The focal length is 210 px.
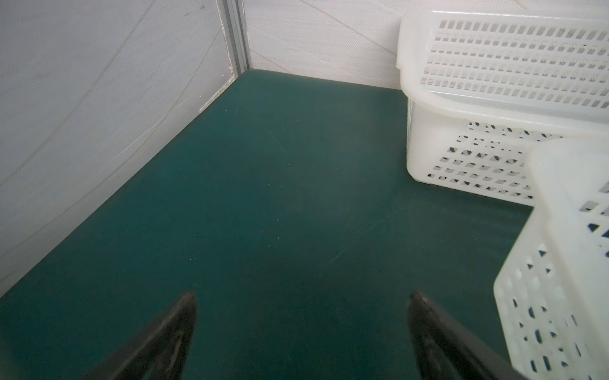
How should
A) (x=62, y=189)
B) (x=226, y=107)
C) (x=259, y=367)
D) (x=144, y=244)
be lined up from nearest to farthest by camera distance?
(x=259, y=367) → (x=144, y=244) → (x=62, y=189) → (x=226, y=107)

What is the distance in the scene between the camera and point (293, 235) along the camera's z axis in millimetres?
196

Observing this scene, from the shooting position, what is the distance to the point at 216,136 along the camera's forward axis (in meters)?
0.30

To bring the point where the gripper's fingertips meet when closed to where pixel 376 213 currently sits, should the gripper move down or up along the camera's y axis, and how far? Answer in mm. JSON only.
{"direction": "up", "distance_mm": 23}

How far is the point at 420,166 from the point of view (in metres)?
0.20

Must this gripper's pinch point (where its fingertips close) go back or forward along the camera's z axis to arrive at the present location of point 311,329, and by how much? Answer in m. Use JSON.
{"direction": "forward", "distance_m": 0.057}

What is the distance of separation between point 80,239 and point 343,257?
0.812 feet

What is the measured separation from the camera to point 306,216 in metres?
0.21

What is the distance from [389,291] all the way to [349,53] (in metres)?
0.36

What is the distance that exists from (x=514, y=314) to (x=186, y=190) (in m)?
0.30

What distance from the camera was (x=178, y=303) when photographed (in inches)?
3.39

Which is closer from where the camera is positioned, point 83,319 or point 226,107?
point 83,319

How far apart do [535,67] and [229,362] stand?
47.3 centimetres

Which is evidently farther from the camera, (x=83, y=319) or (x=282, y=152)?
(x=282, y=152)

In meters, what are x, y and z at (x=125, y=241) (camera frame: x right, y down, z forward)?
(-0.164, 0.052, 0.201)

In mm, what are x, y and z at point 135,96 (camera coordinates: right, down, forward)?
(-210, -102, 272)

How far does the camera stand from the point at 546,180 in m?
0.12

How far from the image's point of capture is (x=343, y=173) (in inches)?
9.59

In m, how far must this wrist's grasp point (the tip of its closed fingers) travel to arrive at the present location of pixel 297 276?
0.08

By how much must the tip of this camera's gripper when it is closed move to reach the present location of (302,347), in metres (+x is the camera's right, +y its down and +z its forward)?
(0.002, 0.054, 0.051)

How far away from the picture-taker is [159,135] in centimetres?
31.6

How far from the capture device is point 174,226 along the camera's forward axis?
0.682 feet

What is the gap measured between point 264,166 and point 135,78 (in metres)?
0.19

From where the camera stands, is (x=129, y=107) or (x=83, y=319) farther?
(x=129, y=107)

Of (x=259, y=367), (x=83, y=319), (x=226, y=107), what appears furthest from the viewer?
(x=226, y=107)

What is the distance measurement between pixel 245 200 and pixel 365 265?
0.13 m

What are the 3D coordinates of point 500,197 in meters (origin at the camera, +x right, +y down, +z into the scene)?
(0.185, 0.013, 0.197)
